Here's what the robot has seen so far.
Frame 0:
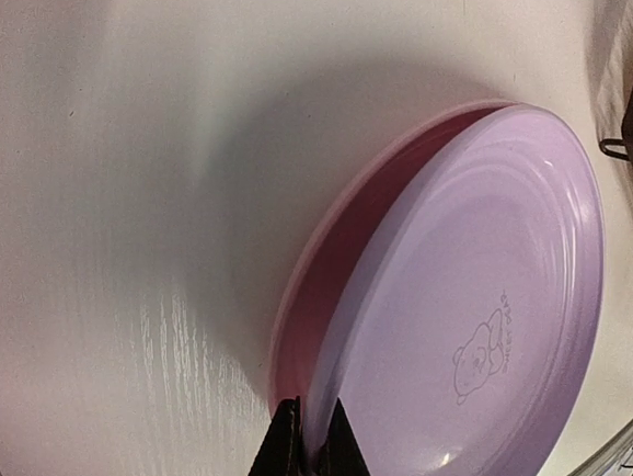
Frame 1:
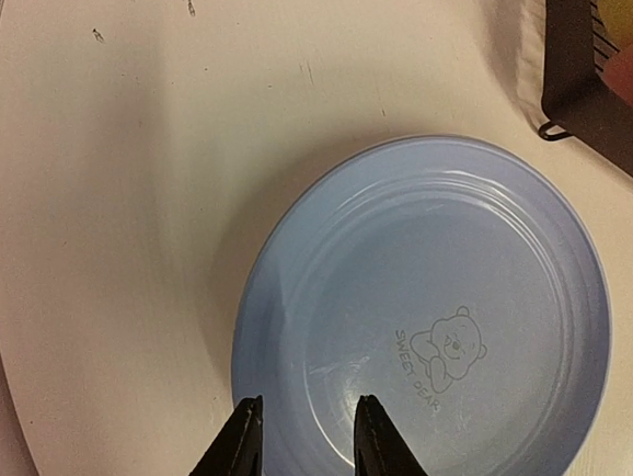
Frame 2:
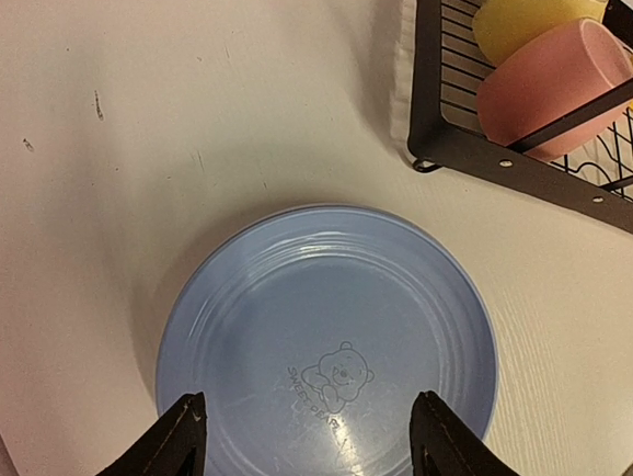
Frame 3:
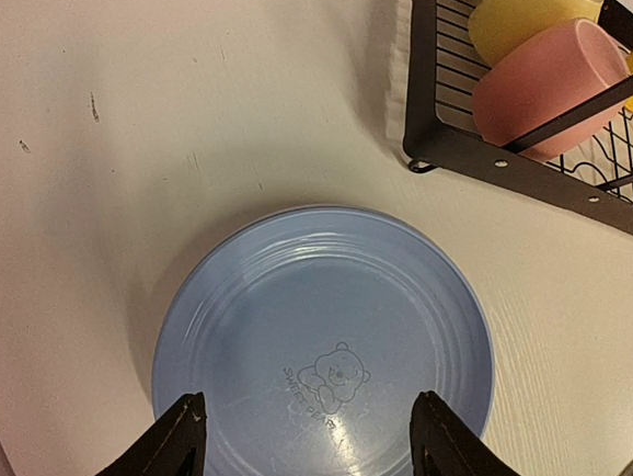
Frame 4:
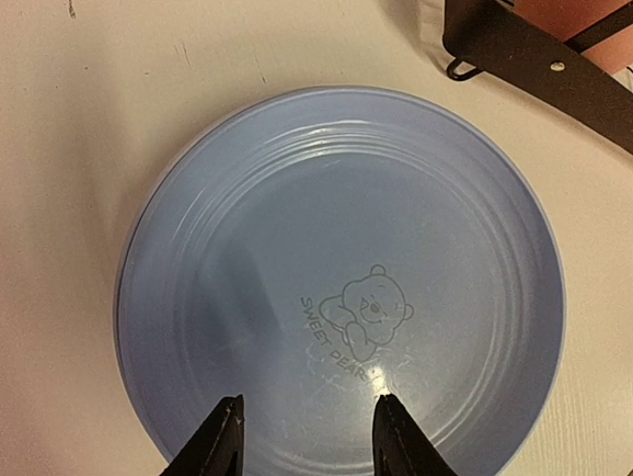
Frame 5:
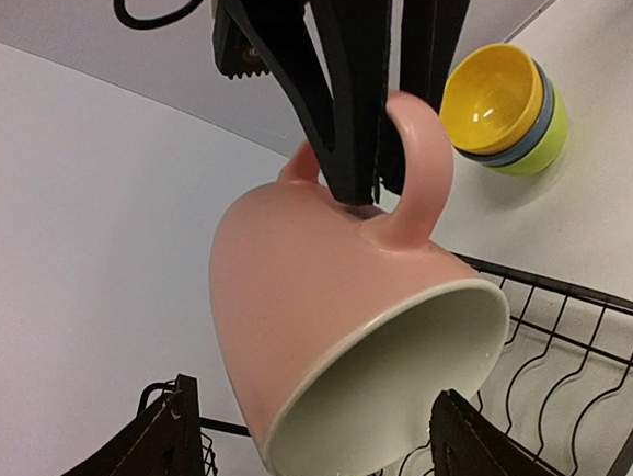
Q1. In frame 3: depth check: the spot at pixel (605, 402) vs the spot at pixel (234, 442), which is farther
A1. I think the spot at pixel (605, 402).

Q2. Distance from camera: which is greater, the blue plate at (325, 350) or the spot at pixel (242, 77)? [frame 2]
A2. Probably the spot at pixel (242, 77).

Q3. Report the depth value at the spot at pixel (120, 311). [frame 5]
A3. 495 millimeters, roughly.

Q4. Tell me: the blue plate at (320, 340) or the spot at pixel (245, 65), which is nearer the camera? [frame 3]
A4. The blue plate at (320, 340).

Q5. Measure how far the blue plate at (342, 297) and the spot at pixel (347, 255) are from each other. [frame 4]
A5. I get 18 millimeters.

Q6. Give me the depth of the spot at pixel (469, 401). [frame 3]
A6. 211 millimeters, roughly.

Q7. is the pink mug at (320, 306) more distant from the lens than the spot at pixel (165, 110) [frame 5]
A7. No.

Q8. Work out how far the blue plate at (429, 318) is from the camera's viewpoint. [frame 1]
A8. 168 millimeters, roughly.

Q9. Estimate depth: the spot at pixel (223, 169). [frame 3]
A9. Roughly 237 millimeters.

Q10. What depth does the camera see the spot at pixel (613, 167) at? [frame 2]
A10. Roughly 287 millimeters.

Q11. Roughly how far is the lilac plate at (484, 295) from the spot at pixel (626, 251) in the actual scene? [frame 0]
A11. roughly 207 millimeters

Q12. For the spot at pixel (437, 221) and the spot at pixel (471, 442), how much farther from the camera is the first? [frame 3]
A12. 192 millimeters, approximately.

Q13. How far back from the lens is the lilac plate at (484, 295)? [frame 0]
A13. That's 168 millimeters.

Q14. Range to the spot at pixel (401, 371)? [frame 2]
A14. I'd estimate 215 millimeters.

